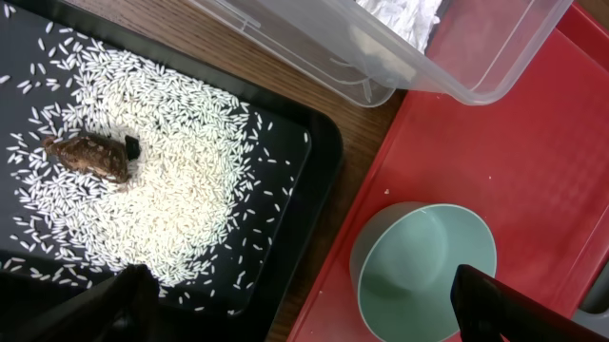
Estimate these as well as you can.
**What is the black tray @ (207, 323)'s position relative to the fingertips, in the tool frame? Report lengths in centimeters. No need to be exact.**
left by 8 cm; down by 14 cm; forward by 9 cm

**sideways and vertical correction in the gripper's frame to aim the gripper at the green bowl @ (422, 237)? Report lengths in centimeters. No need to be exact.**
right by 11 cm; down by 10 cm

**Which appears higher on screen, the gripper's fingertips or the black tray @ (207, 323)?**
the gripper's fingertips

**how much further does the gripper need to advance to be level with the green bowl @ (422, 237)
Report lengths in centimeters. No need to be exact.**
approximately 15 cm

